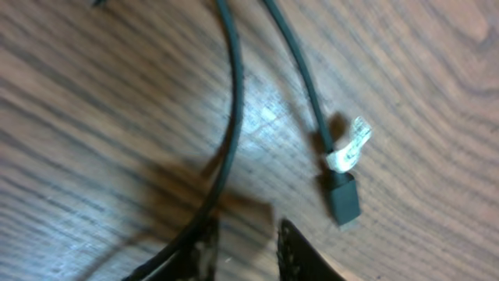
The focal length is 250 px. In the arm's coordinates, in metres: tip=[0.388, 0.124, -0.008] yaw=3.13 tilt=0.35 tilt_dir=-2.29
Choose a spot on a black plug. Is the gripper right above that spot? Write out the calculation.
Black plug: pixel (341, 196)
Spot straight below the gripper: (245, 224)
Error right in the picture ≈ 0.038 m
Error up in the picture ≈ 0.011 m
Picture right, in the arm's axes = (cos(yaw), sin(yaw)) = (cos(3.13), sin(3.13)) = (-1.000, 0.012)
Picture up, in the arm's axes = (-sin(yaw), cos(yaw)) = (-0.012, -1.000)
Move = error right · picture right + error up · picture up = 0.038 · (-1.000, 0.012) + 0.011 · (-0.012, -1.000) = (-0.038, -0.011) m
New position = tip + move = (0.388, 0.124) + (-0.038, -0.011) = (0.350, 0.113) m
Length of the move = √((-0.038)² + (-0.011)²) = 0.040 m
Lined up (within 0.02 m)? 0.040 ≥ 0.02, so no
